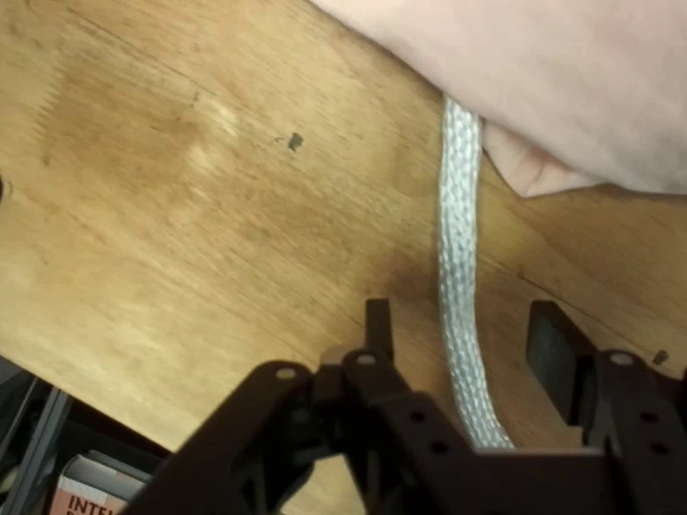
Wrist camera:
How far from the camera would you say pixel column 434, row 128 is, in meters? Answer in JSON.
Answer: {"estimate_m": 0.187}
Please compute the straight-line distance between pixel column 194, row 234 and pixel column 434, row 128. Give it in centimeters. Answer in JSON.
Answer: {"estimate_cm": 10.2}
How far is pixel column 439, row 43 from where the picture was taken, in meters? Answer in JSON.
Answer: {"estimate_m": 0.164}
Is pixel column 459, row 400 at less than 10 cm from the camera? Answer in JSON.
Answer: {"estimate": false}
